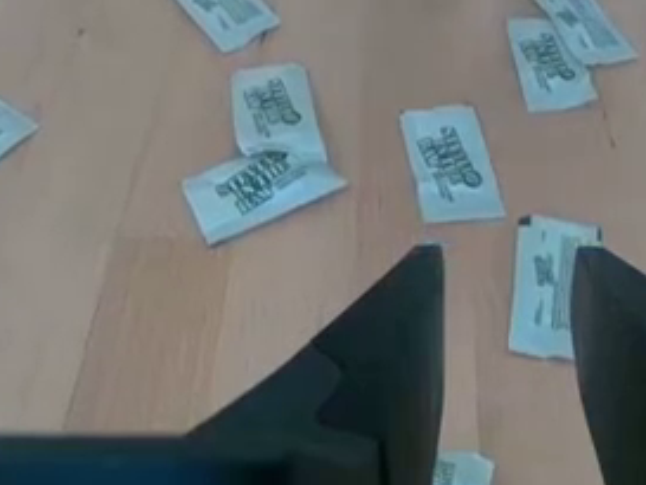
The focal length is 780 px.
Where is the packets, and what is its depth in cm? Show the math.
Position in the image: (453, 157)
Edge pixels: (413, 173), (487, 156)
Apparent size = sqrt((487 - 413)**2 + (173 - 156)**2) = 76 px
Real size ~ 3.4 cm
Depth = focal length * real size / apparent size = 780 * 3.4 / 76 = 34.9 cm
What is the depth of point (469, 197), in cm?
32.8
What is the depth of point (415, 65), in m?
0.374
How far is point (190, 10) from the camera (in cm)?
38.6
